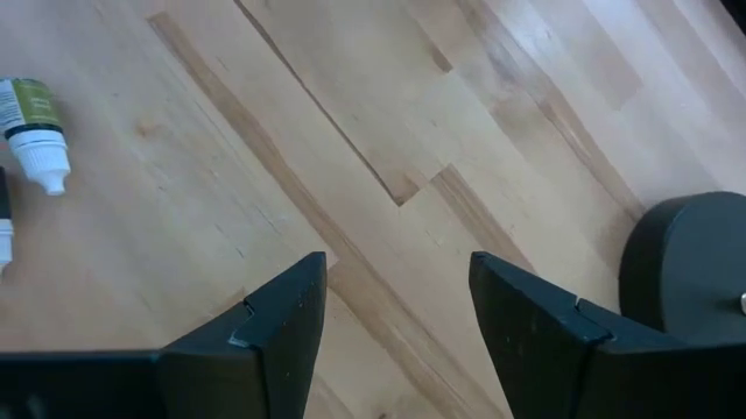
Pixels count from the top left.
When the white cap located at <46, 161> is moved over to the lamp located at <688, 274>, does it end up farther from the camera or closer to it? Farther.
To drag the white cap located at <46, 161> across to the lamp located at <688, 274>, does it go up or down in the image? Down.
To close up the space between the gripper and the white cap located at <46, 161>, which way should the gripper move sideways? Left.
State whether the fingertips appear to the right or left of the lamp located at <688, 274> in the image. Left.
